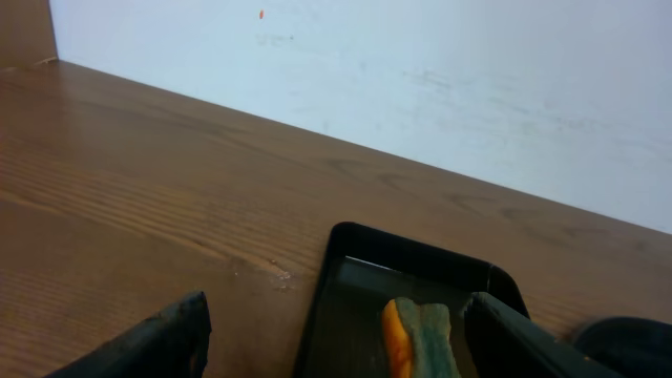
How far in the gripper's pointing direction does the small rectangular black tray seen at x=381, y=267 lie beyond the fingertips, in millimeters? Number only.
211
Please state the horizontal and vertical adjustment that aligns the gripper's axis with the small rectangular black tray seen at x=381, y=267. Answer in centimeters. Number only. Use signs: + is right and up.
(+4.4, -15.5)
